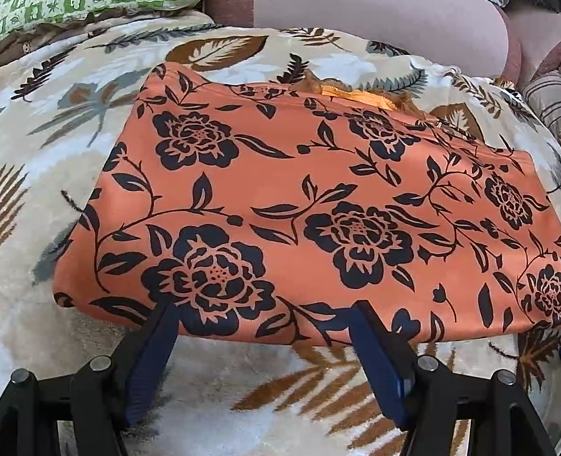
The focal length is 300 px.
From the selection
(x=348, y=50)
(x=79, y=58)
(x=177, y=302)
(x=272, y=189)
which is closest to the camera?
(x=177, y=302)

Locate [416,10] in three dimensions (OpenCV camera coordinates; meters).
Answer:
(0.292, -0.448, 0.443)

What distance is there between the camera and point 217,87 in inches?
10.53

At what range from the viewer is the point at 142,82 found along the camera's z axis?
30.3cm

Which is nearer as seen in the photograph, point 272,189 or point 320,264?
point 320,264

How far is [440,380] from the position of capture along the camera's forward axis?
2.62 inches

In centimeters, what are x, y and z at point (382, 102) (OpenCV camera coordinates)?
(12.6, -15.1, 32.1)

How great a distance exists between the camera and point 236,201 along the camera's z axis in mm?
199

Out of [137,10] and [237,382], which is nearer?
[237,382]

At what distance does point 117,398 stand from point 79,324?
127mm

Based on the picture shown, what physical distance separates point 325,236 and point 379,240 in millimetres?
37

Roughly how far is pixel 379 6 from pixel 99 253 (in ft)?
2.041

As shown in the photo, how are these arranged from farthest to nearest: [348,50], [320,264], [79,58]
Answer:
[348,50] > [79,58] > [320,264]

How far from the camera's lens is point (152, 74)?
0.244m

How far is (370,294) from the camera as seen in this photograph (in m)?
0.168

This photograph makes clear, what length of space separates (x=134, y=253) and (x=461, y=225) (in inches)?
9.68

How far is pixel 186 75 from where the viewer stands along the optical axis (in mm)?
251

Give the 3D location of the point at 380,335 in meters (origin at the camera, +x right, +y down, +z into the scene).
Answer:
(0.034, 0.036, 0.090)

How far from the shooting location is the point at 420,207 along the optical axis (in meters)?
0.221

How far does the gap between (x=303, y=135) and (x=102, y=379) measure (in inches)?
8.97

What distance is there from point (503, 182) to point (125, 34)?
0.581m

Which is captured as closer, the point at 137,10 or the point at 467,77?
the point at 137,10

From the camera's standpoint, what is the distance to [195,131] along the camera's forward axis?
227 mm
